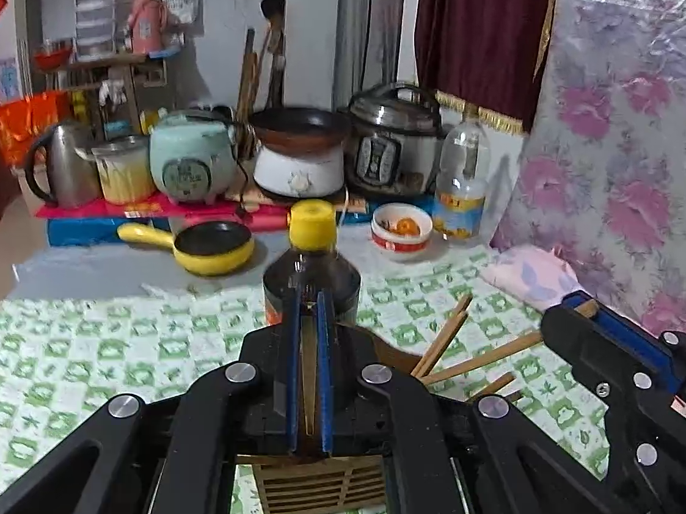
[request] Would a 7 cm slot accommodate the small bowl at <399, 246> widthwise? True or false?
[reply] False.
[request] Estimate the distance that separates the small bowl at <399, 246> and the yellow pan at <209, 248>. In cm, please. Reply in plain English.
[reply] The small bowl at <399, 246> and the yellow pan at <209, 248> sit about 34.1 cm from each other.
[request] Which object, the small bowl at <399, 246> or the thin wooden chopstick at <457, 314>, has more distance to the camera? Reply in plain English.
[reply] In this photo, of the small bowl at <399, 246> and the thin wooden chopstick at <457, 314>, the more distant one is the small bowl.
